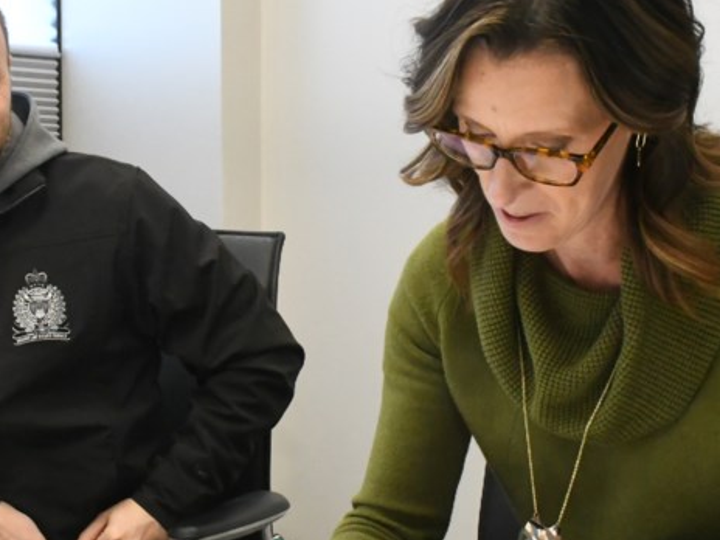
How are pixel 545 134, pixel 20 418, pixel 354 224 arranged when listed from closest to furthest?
pixel 545 134 → pixel 20 418 → pixel 354 224

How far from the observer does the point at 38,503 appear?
6.70ft

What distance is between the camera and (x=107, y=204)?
2.17 m

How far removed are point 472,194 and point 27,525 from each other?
82 cm

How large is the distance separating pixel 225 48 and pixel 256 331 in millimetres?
1493

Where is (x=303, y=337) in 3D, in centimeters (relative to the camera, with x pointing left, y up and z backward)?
(15, -18, -356)

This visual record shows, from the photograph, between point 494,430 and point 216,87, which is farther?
point 216,87

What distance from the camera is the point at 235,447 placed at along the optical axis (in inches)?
82.0

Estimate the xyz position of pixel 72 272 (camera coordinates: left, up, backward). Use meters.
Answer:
(0.44, 0.00, -2.11)

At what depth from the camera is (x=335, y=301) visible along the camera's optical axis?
349 centimetres

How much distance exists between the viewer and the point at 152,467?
2100 mm

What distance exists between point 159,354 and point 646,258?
3.45 feet

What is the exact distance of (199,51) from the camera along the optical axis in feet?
11.5

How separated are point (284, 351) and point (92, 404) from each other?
31cm

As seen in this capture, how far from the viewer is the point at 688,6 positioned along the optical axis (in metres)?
1.35

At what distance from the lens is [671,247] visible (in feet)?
4.54

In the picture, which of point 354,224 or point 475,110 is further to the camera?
point 354,224

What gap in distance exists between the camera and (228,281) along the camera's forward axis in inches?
85.0

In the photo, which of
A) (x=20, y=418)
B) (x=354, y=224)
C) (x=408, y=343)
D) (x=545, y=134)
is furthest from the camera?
(x=354, y=224)

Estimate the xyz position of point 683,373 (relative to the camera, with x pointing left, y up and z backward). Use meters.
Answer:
(-0.32, -0.10, -1.38)

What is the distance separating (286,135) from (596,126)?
7.52 feet

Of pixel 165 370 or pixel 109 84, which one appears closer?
pixel 165 370

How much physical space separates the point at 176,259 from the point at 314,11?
1481mm
